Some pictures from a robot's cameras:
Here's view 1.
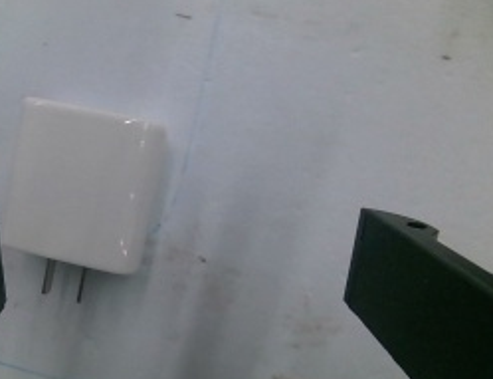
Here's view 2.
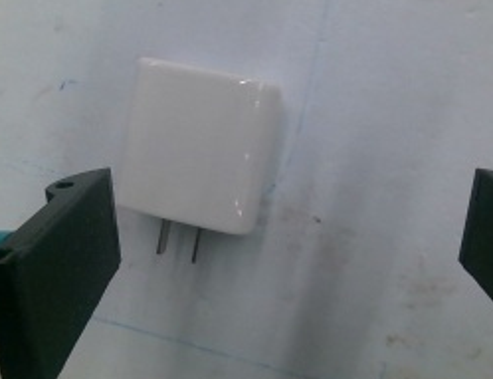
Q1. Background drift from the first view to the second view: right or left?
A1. Right.

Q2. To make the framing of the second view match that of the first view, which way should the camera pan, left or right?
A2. Right.

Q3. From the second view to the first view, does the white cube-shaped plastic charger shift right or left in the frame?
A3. Left.

